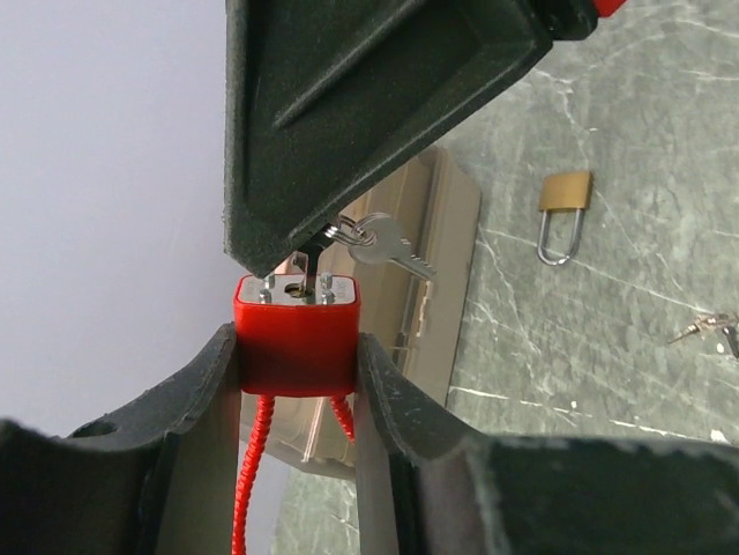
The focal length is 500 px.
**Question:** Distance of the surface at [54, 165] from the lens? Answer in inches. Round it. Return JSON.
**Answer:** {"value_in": 23}

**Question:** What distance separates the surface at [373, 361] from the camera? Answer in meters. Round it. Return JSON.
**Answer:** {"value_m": 0.11}

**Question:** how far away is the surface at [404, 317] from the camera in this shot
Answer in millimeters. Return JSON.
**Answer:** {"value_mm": 604}

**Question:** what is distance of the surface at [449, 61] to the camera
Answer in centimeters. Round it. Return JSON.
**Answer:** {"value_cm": 10}

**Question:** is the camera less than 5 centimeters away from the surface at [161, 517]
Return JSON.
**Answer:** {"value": false}

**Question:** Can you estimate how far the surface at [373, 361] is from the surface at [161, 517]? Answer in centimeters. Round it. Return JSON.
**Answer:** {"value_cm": 6}

